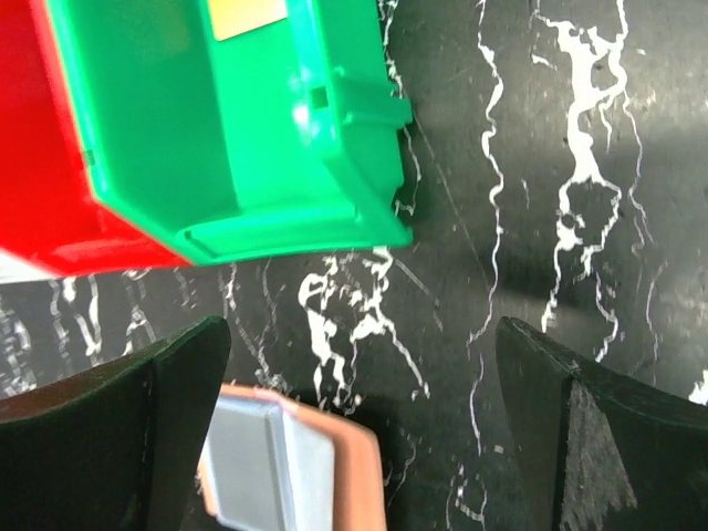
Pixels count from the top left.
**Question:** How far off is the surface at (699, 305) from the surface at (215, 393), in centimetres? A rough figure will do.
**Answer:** The direct distance between the surface at (215, 393) and the surface at (699, 305) works out to 18 cm.

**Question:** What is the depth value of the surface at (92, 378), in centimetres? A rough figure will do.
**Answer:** Along the camera's viewing axis, the surface at (92, 378) is 10 cm out.

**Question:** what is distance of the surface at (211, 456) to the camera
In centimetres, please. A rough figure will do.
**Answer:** From where the picture was taken, the surface at (211, 456) is about 32 cm away.

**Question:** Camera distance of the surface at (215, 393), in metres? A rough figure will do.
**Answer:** The surface at (215, 393) has a depth from the camera of 0.14 m.

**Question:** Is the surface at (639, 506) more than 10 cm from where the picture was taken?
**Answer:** no

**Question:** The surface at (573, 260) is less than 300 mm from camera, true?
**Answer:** yes

